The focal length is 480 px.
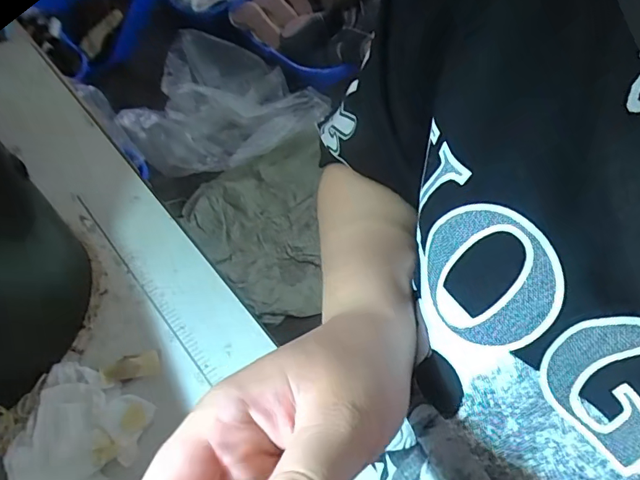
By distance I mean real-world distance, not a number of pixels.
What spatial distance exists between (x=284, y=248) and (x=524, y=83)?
1167 millimetres

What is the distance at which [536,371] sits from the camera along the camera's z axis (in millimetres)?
184

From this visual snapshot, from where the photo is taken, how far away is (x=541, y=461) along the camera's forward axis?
19.8 cm

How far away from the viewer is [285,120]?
1.383 m

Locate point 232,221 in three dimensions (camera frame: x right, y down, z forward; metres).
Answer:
(-0.242, -0.052, 1.334)

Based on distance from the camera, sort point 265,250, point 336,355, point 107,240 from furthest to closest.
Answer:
point 265,250 → point 107,240 → point 336,355

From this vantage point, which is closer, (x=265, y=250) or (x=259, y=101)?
(x=265, y=250)

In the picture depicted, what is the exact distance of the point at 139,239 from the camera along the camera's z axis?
1.560 ft

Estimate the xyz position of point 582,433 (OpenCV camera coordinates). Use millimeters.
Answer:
(102, 75, 187)

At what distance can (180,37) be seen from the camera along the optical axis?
142.6cm

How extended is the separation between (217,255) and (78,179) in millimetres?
785

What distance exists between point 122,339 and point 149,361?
0.034m

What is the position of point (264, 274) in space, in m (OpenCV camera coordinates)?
(-0.148, 0.093, 1.278)

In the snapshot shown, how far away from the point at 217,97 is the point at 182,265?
108.9 cm

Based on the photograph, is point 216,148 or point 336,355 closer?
point 336,355

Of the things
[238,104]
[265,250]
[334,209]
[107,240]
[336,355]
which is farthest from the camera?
[238,104]

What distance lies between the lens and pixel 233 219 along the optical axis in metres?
1.335

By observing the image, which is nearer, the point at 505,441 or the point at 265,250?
the point at 505,441

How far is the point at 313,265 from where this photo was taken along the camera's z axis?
1.311 metres

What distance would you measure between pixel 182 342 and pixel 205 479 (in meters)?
0.286

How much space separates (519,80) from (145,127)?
1307mm

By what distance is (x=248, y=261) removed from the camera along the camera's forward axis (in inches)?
50.90

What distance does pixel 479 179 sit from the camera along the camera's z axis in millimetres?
190
